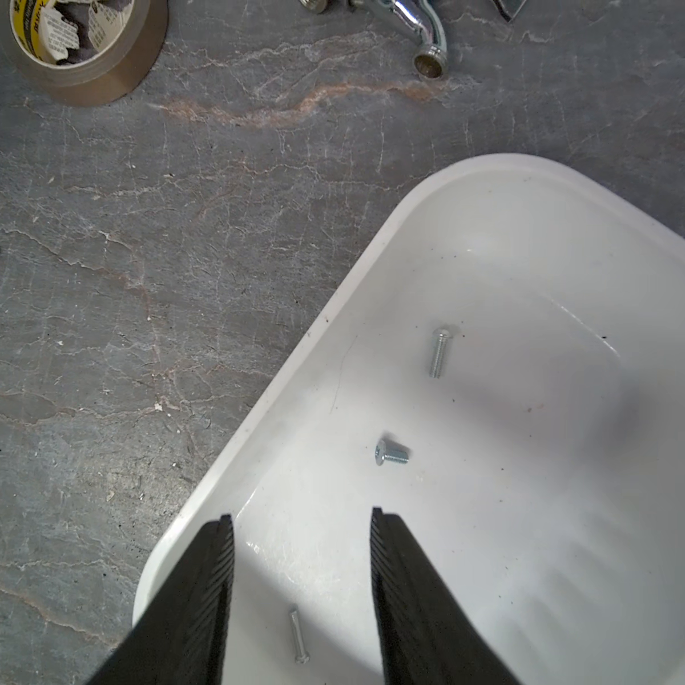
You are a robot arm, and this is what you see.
Input: Along the tool's pointing axis, how far past the tip is the tape roll at (83,84) in cm? A rough figure will do.
Output: 19cm
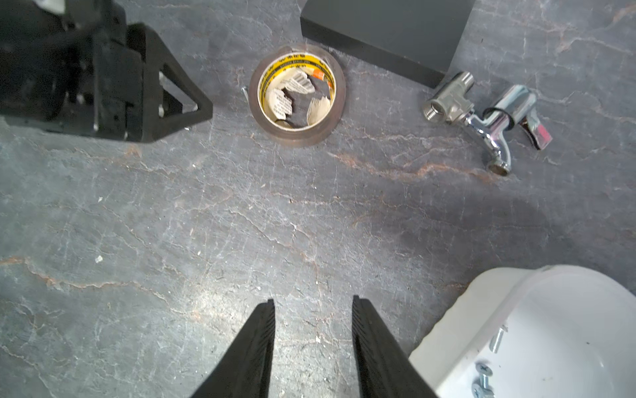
Input: Along the tool's pointing axis, how far past the tip is the black box at (405,35) in cm? A rough figure will do.
Output: 21cm
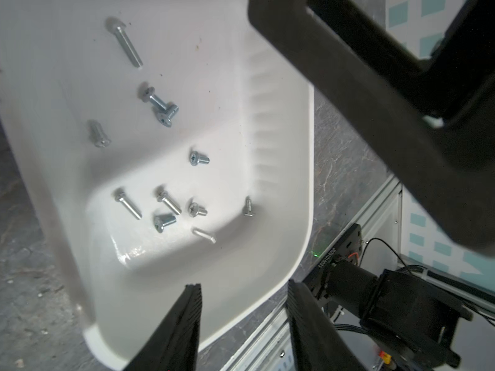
Input: Along the tool's pointing axis, how far past the tip is the slim screw at (196,159) in cm? A rough figure will do.
Output: 10cm
